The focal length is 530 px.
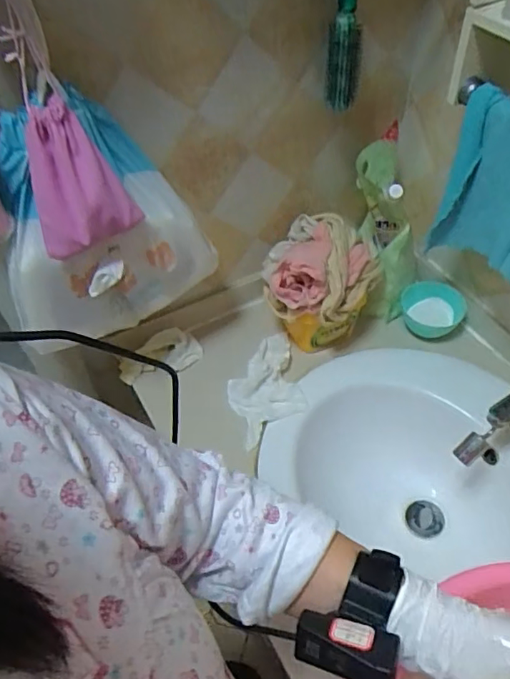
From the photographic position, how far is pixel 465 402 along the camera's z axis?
77.3cm

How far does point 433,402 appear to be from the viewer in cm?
78.4

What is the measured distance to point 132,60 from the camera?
0.604m

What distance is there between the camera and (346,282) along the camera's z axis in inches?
29.48

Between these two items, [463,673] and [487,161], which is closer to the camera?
[463,673]

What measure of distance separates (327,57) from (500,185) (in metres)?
0.267

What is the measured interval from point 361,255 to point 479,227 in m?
0.166

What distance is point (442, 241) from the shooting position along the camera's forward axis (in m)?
0.729

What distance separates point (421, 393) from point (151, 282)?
425 mm

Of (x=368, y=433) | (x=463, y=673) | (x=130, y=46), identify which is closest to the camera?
(x=463, y=673)

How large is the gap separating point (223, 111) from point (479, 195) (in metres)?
0.339

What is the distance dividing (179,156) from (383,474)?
0.552 metres

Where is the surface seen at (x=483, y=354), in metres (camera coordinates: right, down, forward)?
(0.374, 0.026, 0.865)

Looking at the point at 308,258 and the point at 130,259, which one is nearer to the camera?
the point at 130,259

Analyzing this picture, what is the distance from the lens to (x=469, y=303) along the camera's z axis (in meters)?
0.866

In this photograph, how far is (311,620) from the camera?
0.364m

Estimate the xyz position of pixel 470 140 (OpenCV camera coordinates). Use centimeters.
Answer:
(25.2, -23.2, 63.4)

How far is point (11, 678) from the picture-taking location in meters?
0.201

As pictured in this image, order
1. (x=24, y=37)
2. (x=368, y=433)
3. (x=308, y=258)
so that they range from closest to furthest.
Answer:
(x=24, y=37) < (x=308, y=258) < (x=368, y=433)

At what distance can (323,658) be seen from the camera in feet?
1.138

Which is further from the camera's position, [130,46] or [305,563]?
[130,46]

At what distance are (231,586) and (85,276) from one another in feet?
1.296

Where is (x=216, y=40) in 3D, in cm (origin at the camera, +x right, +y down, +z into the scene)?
(-4.4, -34.2, 63.4)
